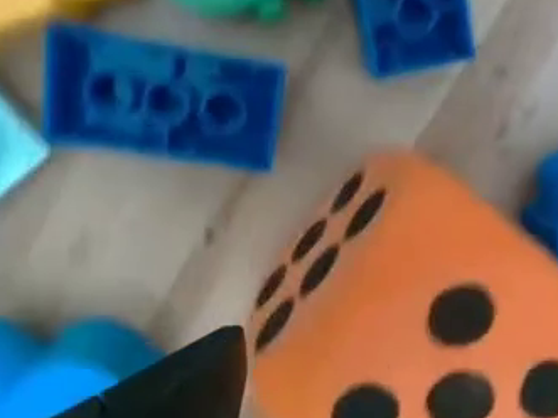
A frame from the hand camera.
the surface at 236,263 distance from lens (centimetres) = 21.1
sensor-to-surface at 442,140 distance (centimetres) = 19.6
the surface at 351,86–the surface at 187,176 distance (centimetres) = 6.5
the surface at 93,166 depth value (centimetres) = 20.0
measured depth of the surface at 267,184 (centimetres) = 20.2
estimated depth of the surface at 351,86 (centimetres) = 19.1
